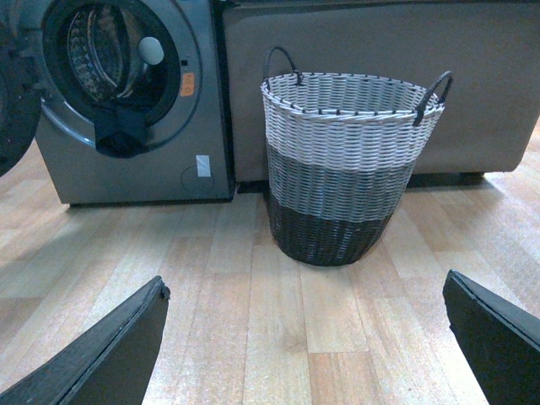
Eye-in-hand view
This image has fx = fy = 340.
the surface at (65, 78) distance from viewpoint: 84.9cm
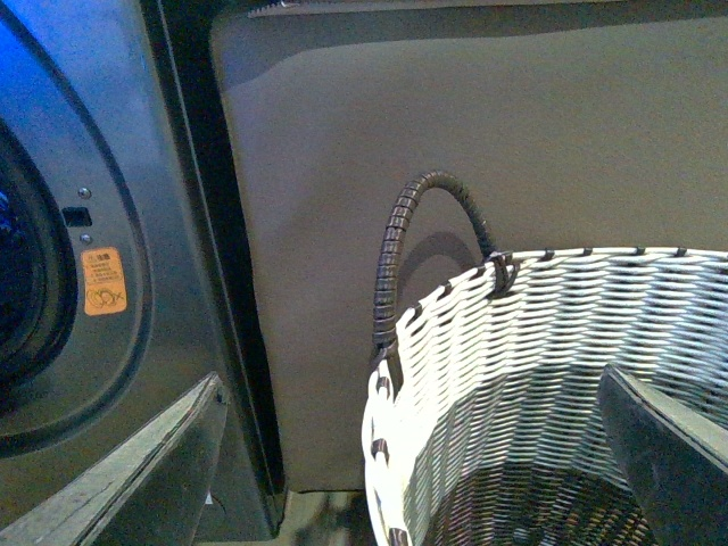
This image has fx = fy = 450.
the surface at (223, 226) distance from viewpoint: 35.4cm
